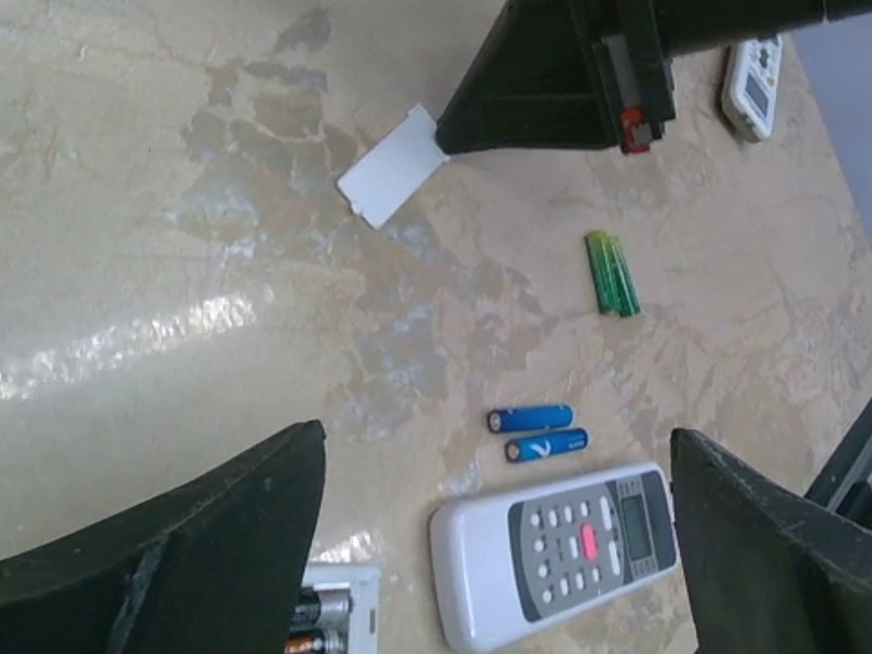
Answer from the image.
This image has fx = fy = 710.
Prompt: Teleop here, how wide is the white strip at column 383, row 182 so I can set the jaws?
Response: about 0.024 meters

